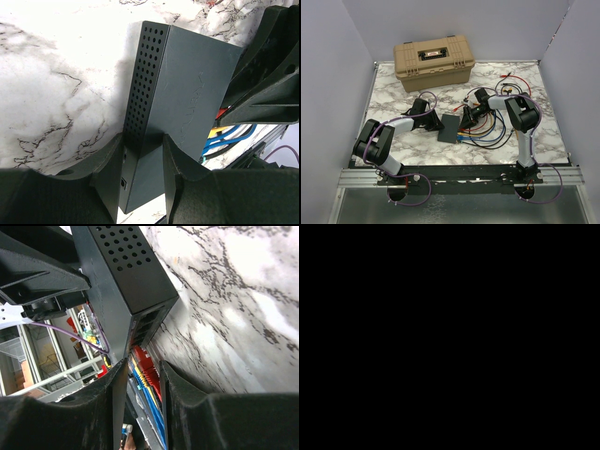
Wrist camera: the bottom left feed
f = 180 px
I'd like the distance from the camera to the red plug at pixel <148, 366>. Give it in centimeters. Return JSON.
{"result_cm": 14.0}

Need depth of the switch at pixel <117, 277> from the camera. Give it in centimeters. Return JSON.
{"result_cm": 8.3}

Depth comparison between pixel <111, 351> and pixel <59, 340>: which is farther? Return JSON.
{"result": "pixel <59, 340>"}

I'm wondering how far the switch at pixel <117, 277> is from the red plug at pixel <148, 366>. Give it in centimeters. Return JSON.
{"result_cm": 7.6}

Please determine how far apart pixel <14, 362> and pixel <59, 340> are. Give it in centimeters. Return JSON.
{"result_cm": 57.9}

Checking: how far is pixel <79, 422> from my camera right now (centimeters)? Return JSON.
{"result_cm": 5.1}

